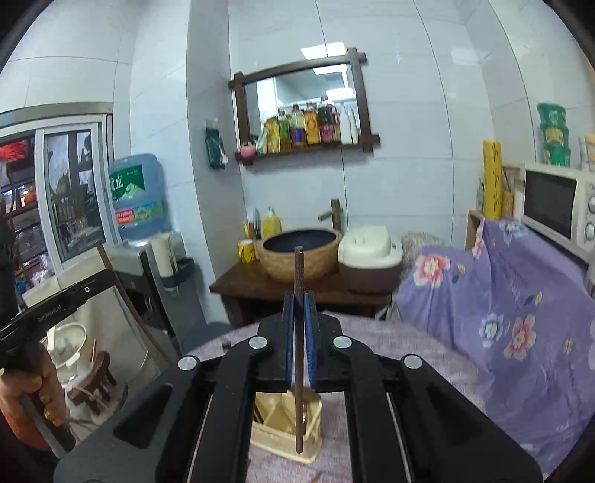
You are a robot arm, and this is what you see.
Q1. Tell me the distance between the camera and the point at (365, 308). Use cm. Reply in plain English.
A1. Looking through the camera, the point at (365, 308) is about 80.2 cm away.

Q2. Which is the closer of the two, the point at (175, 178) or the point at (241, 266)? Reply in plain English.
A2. The nearer to the camera, of the point at (175, 178) and the point at (241, 266), is the point at (175, 178).

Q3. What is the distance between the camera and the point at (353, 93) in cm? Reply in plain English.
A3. From the viewpoint of this photo, the point at (353, 93) is 97.3 cm away.

